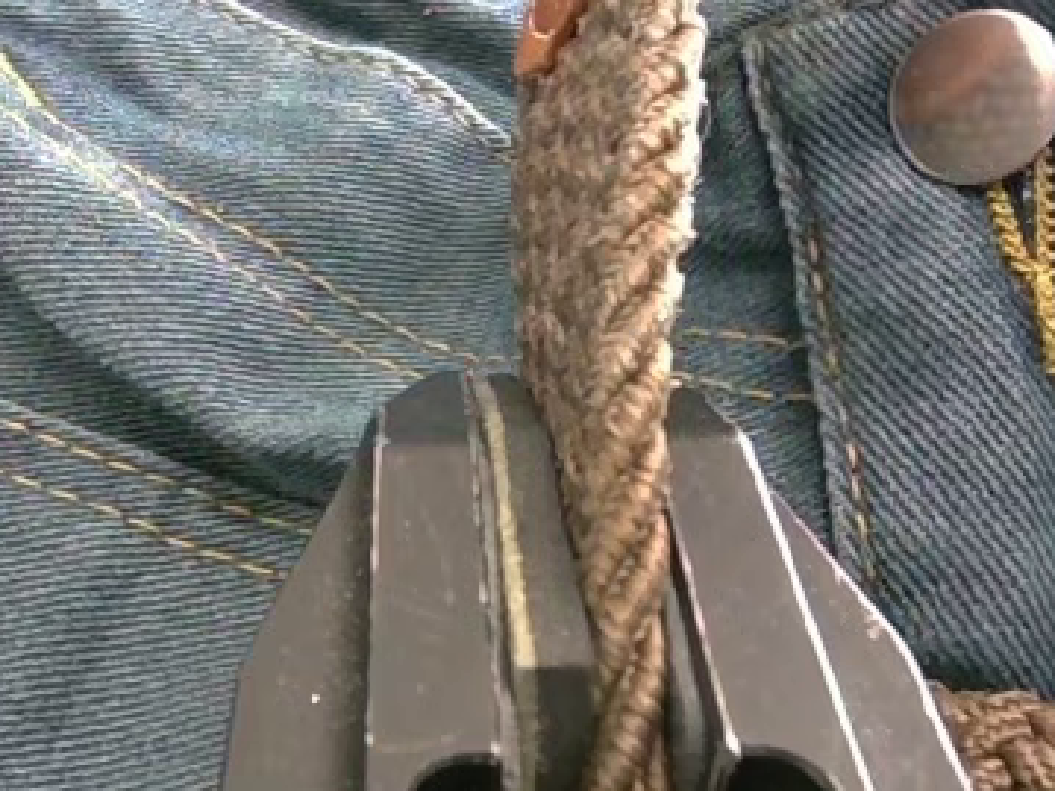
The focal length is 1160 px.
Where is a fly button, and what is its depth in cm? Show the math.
Pixel: (977, 98)
Opposite edges: (980, 13), (980, 183)
Size in the image = 183 − 13 = 170 px
True size ≈ 1.7 cm
Depth = focal length × true size / size in the image = 1160 × 1.7 / 170 = 11.6 cm
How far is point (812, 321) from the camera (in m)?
0.118
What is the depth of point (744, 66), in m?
0.135
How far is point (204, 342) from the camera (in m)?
0.136
